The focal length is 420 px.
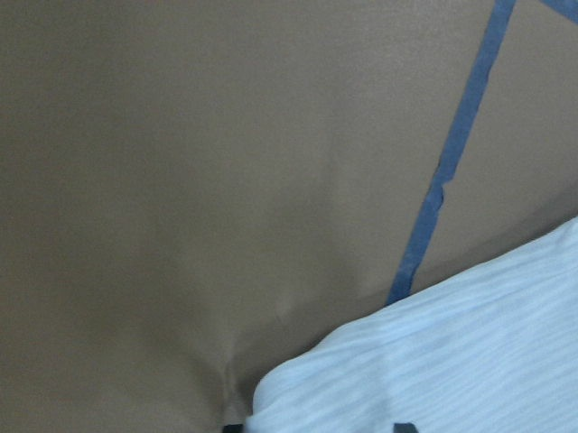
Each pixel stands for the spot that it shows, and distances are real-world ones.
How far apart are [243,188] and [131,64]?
0.193 feet

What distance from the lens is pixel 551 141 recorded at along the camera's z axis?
19.4 cm

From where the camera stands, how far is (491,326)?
7.24 inches

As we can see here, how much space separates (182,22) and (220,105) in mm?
33

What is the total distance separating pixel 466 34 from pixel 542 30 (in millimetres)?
41

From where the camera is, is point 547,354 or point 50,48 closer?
point 50,48

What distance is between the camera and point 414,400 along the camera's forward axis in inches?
6.99

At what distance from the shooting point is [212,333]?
0.16m

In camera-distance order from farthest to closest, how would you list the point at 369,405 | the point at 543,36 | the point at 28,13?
the point at 543,36
the point at 369,405
the point at 28,13

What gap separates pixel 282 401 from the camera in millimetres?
159

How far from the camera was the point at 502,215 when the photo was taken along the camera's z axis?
189mm

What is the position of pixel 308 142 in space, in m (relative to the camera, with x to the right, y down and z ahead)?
(0.007, -0.030, 0.166)

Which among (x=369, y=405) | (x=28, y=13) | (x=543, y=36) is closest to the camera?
(x=28, y=13)

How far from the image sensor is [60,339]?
14.7cm

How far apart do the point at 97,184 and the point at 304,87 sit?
0.279 feet

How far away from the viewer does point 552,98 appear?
194mm

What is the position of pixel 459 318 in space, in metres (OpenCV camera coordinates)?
(0.073, 0.043, 0.180)

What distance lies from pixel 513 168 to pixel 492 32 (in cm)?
6.1

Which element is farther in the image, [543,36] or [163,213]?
[543,36]

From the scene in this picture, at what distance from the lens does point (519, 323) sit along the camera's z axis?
188 millimetres

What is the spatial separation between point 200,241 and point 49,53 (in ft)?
0.27

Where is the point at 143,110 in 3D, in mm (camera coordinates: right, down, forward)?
(-52, -39, 150)
